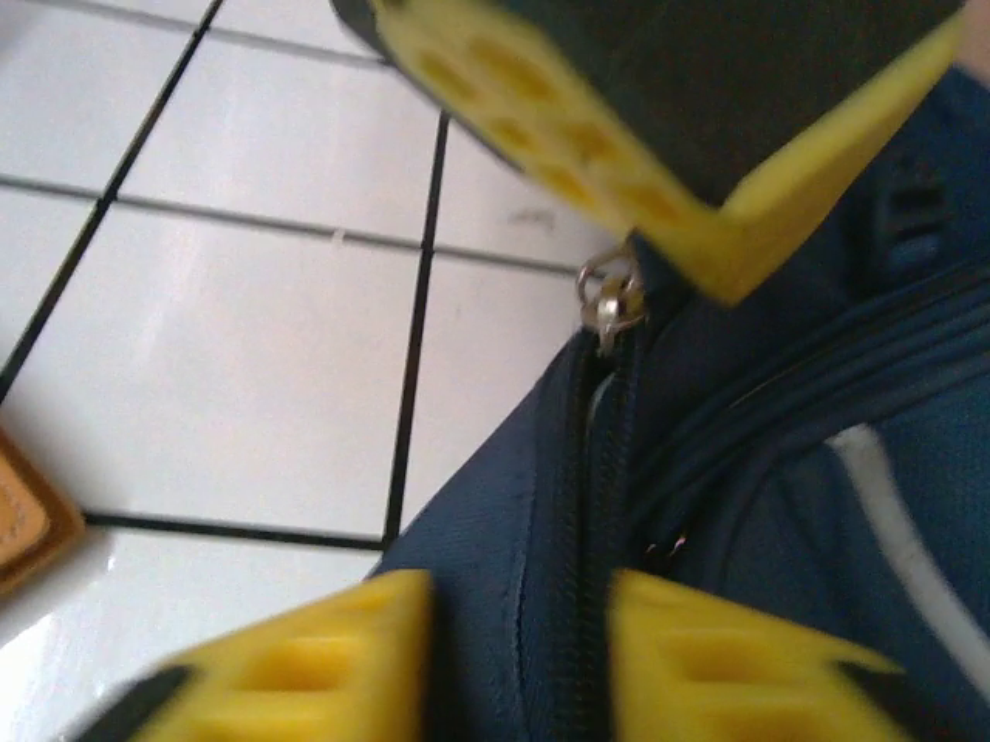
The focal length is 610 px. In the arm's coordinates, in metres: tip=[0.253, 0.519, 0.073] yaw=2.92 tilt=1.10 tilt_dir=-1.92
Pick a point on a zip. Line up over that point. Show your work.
Zip: at (596, 510)
Spot straight below the gripper: (508, 602)
Gap right in the image: about 0.012 m
Gap up in the image: about 0.011 m
Image right, in the arm's axes = (cos(yaw), sin(yaw)) = (cos(2.92), sin(2.92)) = (-0.976, 0.220)
Image up, in the arm's axes = (-sin(yaw), cos(yaw)) = (-0.220, -0.976)
Move = gap right * image right + gap up * image up = 0.012 * (-0.976, 0.220) + 0.011 * (-0.220, -0.976) = (-0.014, -0.008) m
Goal = tip + move = (0.253, 0.519) + (-0.014, -0.008) = (0.239, 0.511) m
Length of the move = sqrt((-0.014)^2 + (-0.008)^2) = 0.016 m
Already lined up (within 0.02 m)? 0.016 < 0.02, so yes
